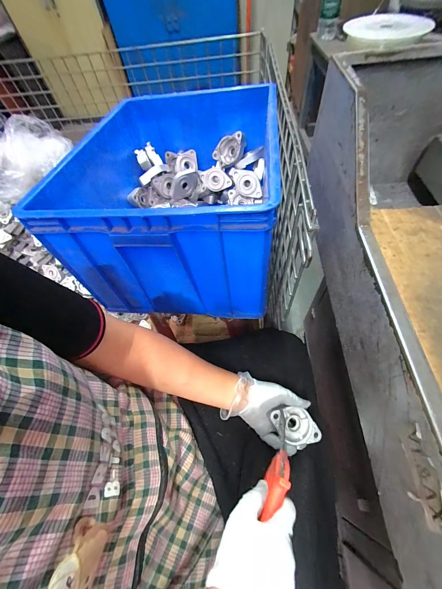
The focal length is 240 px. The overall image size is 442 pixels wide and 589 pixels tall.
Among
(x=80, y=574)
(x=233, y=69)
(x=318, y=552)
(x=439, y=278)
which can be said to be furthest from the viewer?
(x=233, y=69)

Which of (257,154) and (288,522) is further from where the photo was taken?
(257,154)

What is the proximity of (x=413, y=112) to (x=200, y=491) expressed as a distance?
31.76 inches

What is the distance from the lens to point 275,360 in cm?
49.5

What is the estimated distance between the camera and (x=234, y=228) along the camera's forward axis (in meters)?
0.350

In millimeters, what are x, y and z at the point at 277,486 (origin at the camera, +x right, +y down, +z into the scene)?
(69, 235, 297)

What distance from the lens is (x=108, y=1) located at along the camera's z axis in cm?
154.5

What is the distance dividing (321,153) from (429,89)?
0.239 meters

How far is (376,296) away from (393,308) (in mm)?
29

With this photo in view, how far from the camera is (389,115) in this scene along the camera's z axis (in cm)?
49.9

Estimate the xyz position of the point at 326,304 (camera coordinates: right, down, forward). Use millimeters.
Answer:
(358, 35, 827)

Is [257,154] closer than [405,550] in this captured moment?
No

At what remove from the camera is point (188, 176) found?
27.54 inches

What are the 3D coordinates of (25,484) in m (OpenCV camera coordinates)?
(-0.137, 0.134, 0.170)

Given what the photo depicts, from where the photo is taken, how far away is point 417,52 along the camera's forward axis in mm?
420

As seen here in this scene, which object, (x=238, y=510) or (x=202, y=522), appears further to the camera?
(x=202, y=522)

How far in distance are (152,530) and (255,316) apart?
37.6cm

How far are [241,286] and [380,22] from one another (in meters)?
1.441

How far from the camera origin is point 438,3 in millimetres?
1172

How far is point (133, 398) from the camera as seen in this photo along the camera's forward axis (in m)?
0.373

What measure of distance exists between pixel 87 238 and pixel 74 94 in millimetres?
976

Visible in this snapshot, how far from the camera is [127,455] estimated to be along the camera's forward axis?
1.051 ft

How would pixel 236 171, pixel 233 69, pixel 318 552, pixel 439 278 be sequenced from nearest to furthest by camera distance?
1. pixel 439 278
2. pixel 318 552
3. pixel 236 171
4. pixel 233 69
